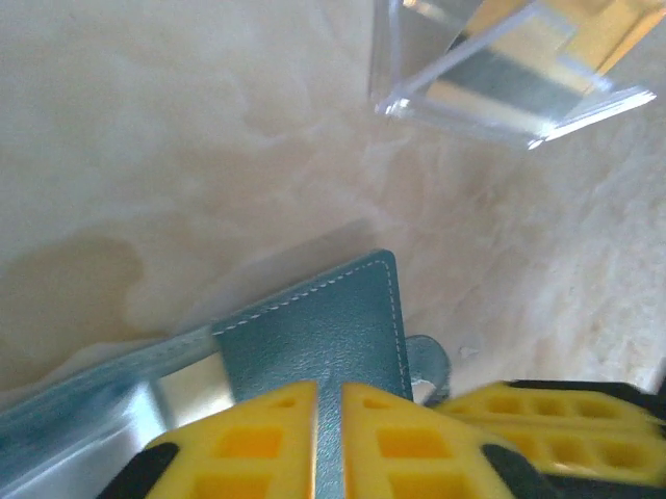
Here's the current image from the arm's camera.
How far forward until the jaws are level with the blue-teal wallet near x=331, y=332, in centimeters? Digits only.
2.6
